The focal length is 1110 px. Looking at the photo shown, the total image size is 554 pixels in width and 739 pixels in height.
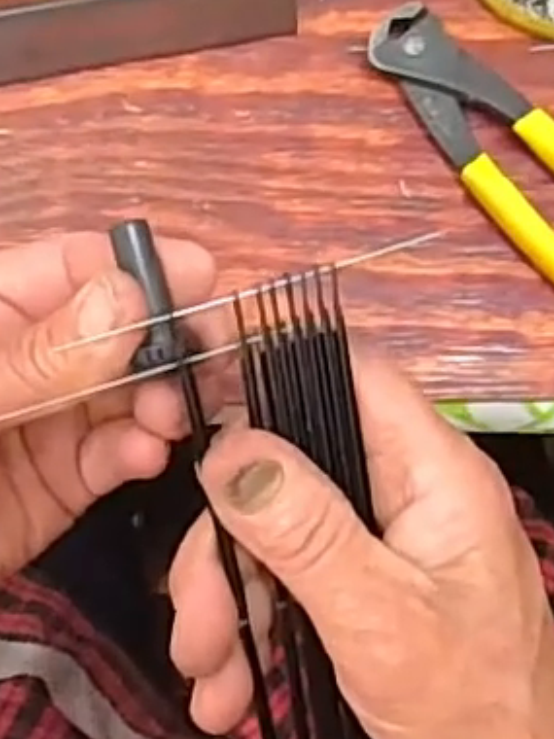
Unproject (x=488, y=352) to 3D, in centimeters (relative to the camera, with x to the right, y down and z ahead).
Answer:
(7.7, -0.6, 40.5)

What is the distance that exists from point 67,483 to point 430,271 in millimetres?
166

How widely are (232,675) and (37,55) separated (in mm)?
246

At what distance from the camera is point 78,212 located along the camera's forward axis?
1.320 ft

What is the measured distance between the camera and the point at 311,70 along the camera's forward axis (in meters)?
0.414

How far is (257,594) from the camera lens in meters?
0.285

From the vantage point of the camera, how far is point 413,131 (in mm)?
413

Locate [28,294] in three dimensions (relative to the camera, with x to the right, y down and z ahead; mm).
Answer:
(-65, -20, 287)

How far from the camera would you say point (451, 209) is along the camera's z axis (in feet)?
1.346

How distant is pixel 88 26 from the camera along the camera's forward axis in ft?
1.323

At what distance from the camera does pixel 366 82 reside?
1.362 ft

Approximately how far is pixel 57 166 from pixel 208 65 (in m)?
0.069

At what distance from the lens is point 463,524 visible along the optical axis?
0.860 feet

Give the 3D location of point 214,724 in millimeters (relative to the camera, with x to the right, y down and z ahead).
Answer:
(-15, 85, 267)

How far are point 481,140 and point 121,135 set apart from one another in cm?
13.4

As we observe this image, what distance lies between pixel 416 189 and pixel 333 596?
20.0 centimetres

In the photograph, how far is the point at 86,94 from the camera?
1.338 ft

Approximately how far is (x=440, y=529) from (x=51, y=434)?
111mm
